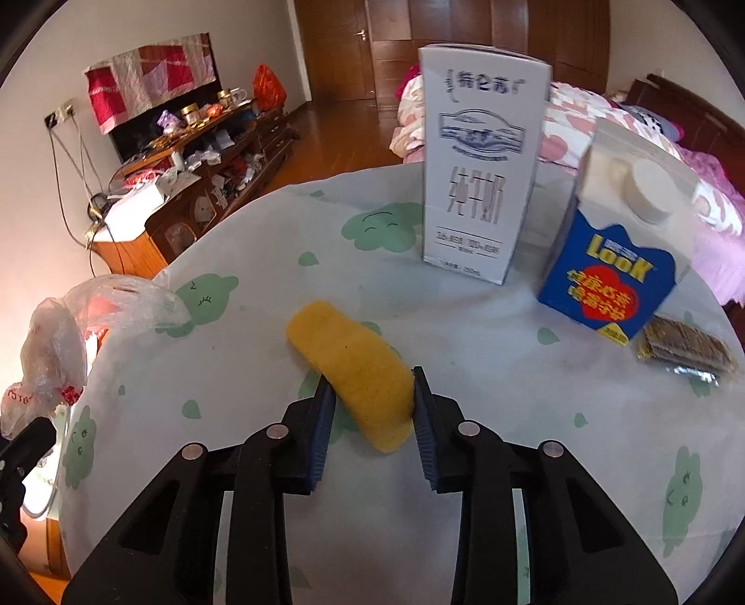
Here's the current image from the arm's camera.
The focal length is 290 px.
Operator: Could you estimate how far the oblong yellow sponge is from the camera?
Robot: around 0.107 meters
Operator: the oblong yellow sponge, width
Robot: around 0.028 meters
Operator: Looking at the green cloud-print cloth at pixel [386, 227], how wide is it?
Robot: around 0.051 meters
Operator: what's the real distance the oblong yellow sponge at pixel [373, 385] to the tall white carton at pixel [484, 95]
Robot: around 0.126 meters
